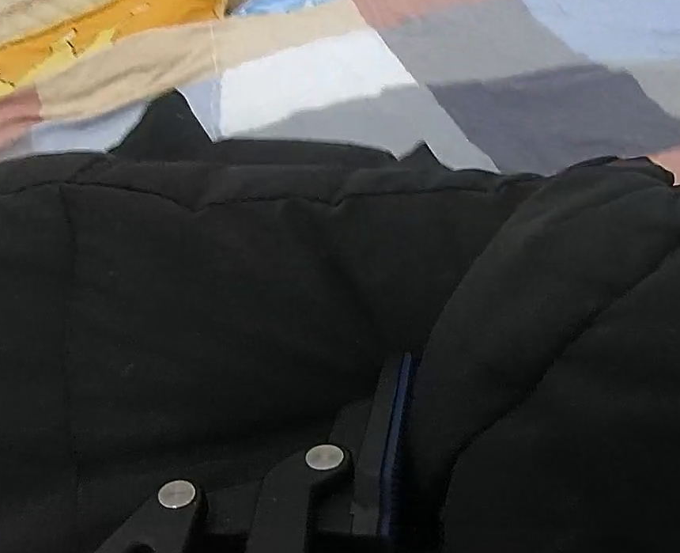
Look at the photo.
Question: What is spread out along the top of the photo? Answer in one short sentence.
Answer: It is a patterned bed cover with patches of different colors.

Question: Judging from the image, how far is the bedspread near x=615, y=43 from the black jacket near x=156, y=320?
Answer: 513 millimeters

Question: What distance separates the surface at x=519, y=97 from the camera?
Answer: Approximately 370 millimeters.

Question: Of the bedspread near x=615, y=43 and the black jacket near x=156, y=320, which is a longer way from the camera?
Answer: The bedspread is the more distant one.

Question: What's the camera's distance to the surface at x=550, y=312?
Answer: 67 millimeters from the camera.

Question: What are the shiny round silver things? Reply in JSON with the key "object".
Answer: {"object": "metal pins or screw heads on the gripper"}

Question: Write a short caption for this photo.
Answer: Gripper over dark clothing on a bed

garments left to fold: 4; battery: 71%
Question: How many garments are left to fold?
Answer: 4 garments

